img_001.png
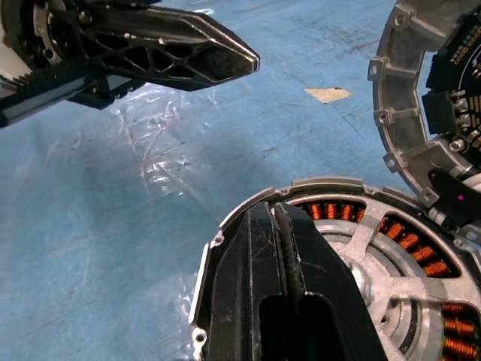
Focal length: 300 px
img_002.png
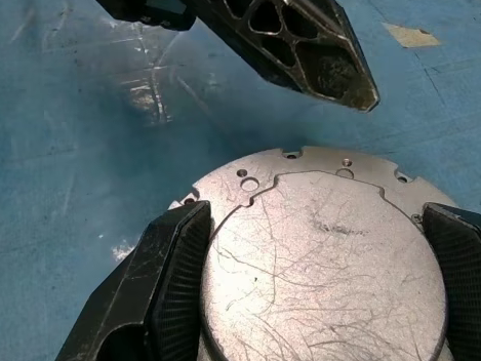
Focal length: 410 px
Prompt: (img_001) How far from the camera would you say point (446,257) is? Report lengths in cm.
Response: approximately 9.7 centimetres

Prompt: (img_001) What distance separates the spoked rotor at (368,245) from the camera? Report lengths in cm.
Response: approximately 10.4 centimetres

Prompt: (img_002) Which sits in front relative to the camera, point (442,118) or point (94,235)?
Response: point (94,235)

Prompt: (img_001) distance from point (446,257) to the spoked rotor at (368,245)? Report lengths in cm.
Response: approximately 2.4 centimetres

